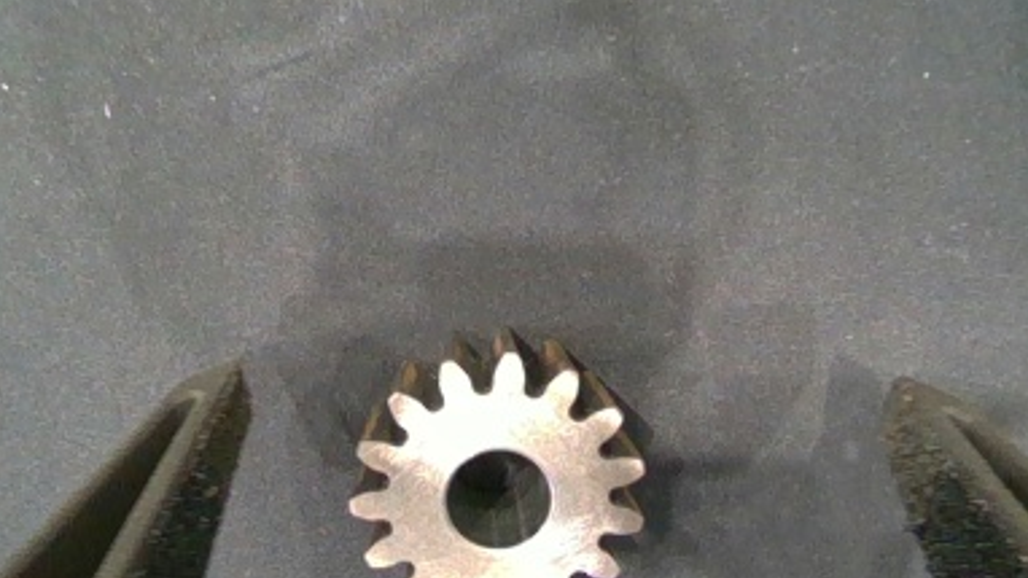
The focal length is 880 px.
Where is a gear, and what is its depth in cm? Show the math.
Pixel: (496, 493)
Opposite edges: (380, 523), (628, 440)
Apparent size = sqrt((628 - 380)**2 + (523 - 440)**2) = 262 px
Real size ~ 3.8 cm
Depth = focal length * real size / apparent size = 880 * 3.8 / 262 = 12.8 cm
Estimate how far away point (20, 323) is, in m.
0.139
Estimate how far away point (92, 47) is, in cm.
12.9
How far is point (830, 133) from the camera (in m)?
0.137
